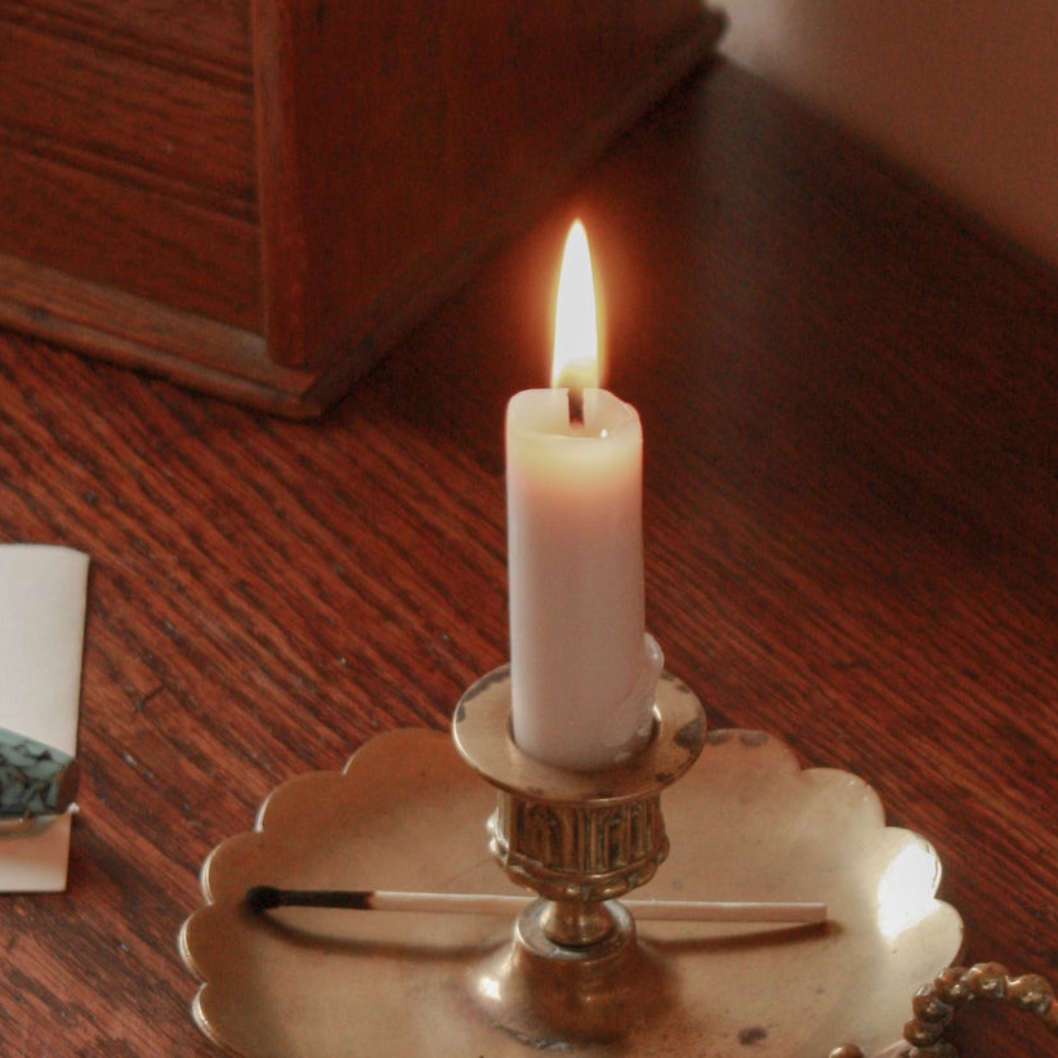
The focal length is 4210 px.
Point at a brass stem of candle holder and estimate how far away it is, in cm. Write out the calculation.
Pixel: (576, 817)
Edge pixels: (507, 666), (588, 963)
Size in pixels = √((588 - 507)² + (963 - 666)²) = 308 px
Physical size ≈ 5.3 cm
Distance from the camera = focal length × physical size / size in pixels = 4210 × 5.3 / 308 = 72.4 cm
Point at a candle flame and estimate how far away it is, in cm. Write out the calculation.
Pixel: (576, 317)
Edge pixels: (576, 223), (576, 384)
Size in pixels = 384 - 223 = 161 px
Physical size ≈ 2.7 cm
Distance from the camera = focal length × physical size / size in pixels = 4210 × 2.7 / 161 = 70.6 cm
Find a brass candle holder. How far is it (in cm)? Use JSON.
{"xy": [585, 971], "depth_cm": 76.1}
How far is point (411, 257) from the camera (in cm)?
94.3
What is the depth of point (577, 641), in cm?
70.3
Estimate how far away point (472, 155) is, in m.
0.95
